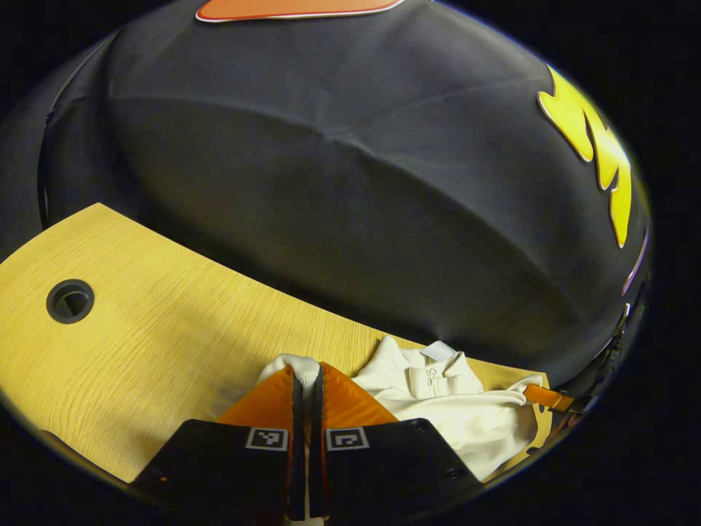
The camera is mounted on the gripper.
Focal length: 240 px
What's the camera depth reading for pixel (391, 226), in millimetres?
197

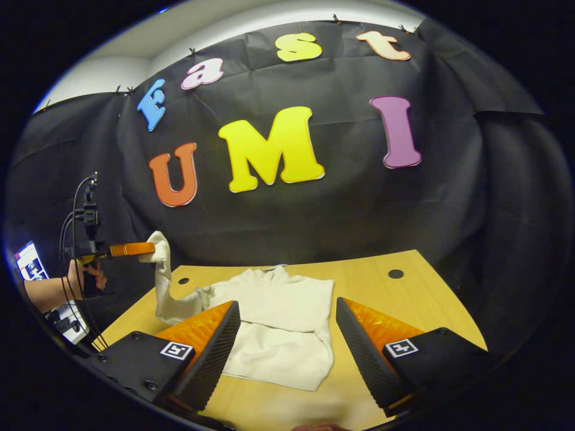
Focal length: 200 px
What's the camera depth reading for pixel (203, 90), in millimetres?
635

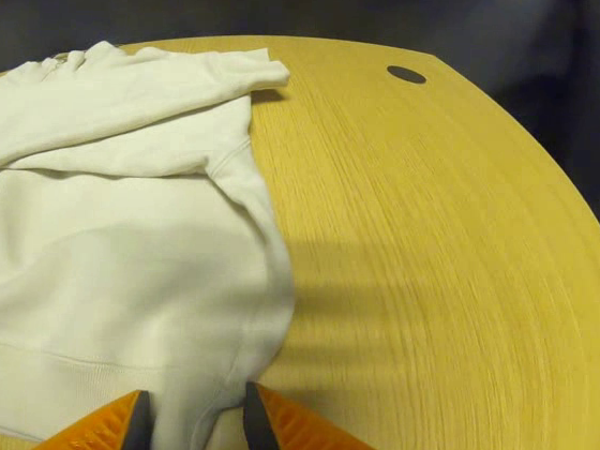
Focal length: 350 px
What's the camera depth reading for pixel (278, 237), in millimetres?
186

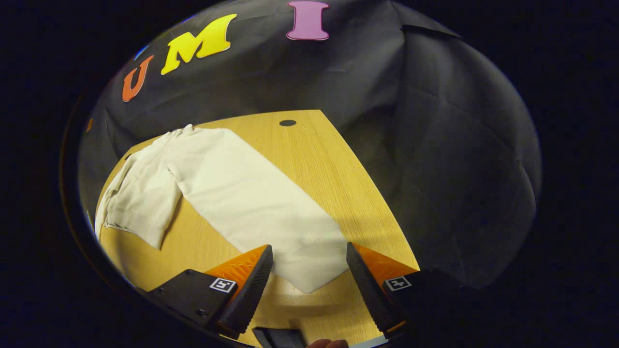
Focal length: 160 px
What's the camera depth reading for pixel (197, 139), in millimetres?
379

